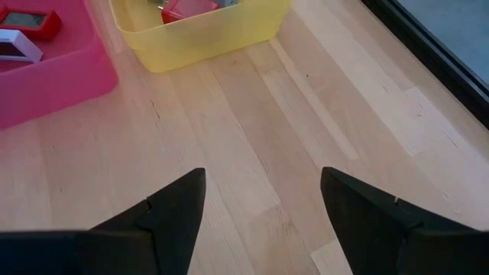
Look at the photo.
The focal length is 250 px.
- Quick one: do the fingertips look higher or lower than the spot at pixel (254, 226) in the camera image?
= higher
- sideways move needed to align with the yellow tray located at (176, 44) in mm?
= left by 80
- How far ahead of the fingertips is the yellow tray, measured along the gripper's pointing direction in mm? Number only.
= 174
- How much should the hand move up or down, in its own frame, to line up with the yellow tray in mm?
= up by 55
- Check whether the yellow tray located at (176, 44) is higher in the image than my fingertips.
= yes
